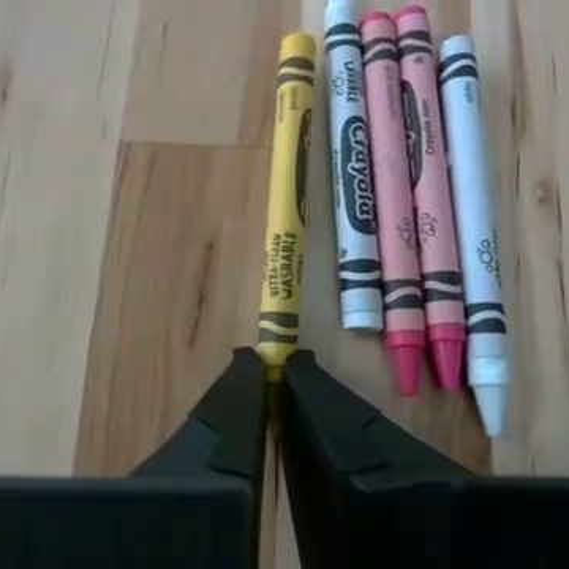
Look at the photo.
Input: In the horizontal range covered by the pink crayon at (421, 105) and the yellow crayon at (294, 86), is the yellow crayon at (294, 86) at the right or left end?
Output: left
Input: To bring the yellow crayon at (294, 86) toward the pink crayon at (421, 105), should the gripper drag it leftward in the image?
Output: no
